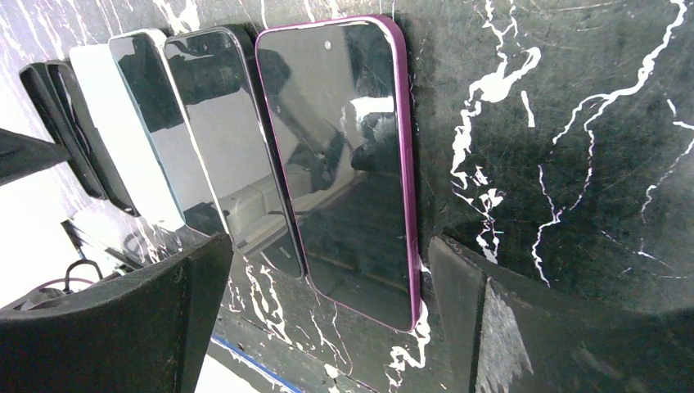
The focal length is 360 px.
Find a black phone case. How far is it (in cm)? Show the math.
Pixel: (59, 69)
Edges: (53, 60), (121, 209)
Size in pixels = √((121 − 53)² + (209 − 60)²) = 164 px
Physical size ≈ 15.7 cm
Distance from the camera = focal length × physical size ÷ size in pixels = 360 × 15.7 ÷ 164 = 34.5 cm
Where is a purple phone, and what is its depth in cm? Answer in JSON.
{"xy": [331, 63], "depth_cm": 13.3}
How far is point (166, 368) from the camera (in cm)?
9.6
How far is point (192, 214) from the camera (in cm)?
28.2
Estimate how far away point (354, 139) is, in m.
0.142
